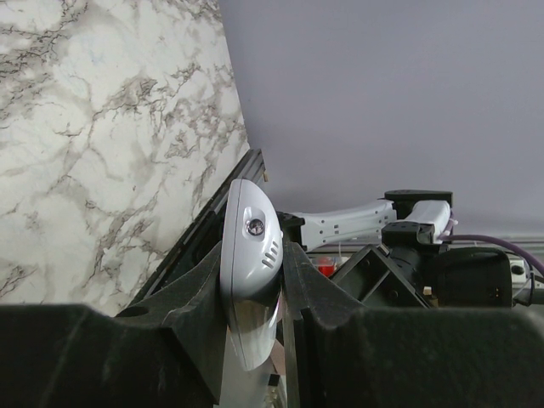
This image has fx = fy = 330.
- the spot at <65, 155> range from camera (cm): 30
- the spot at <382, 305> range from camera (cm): 24
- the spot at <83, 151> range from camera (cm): 32
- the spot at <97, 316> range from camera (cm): 4
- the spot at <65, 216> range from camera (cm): 30
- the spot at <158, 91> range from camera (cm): 45
